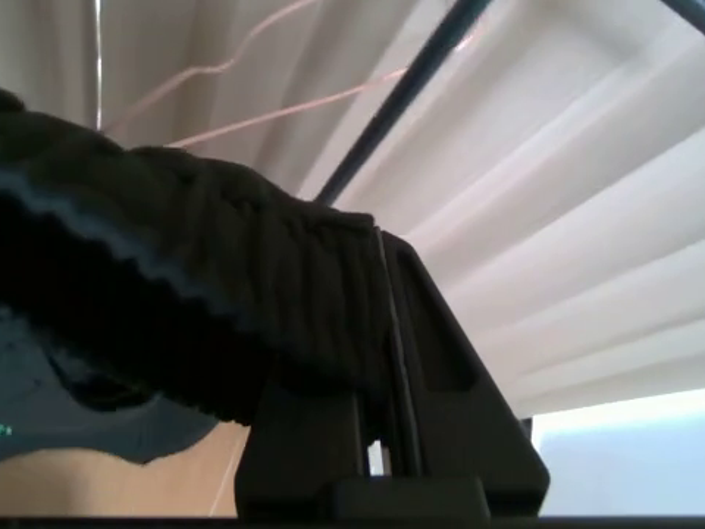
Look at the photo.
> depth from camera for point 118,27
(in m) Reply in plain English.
The photo places point 118,27 at a depth of 0.735 m.
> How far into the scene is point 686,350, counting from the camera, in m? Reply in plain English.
From the lens, point 686,350 is about 1.075 m away.
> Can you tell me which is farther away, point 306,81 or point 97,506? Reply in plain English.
Between point 306,81 and point 97,506, the one lying at greater depth is point 97,506.
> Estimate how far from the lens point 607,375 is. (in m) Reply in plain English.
By my estimate, point 607,375 is 1.244 m from the camera.
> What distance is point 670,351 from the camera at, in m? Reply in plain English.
By my estimate, point 670,351 is 1.099 m from the camera.
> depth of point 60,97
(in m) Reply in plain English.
Point 60,97 lies at roughly 0.901 m from the camera.
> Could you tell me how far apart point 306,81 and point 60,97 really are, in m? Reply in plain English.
Measured point to point, point 306,81 and point 60,97 are 0.518 m apart.
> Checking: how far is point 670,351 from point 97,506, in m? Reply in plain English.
From point 670,351 to point 97,506 it is 1.317 m.
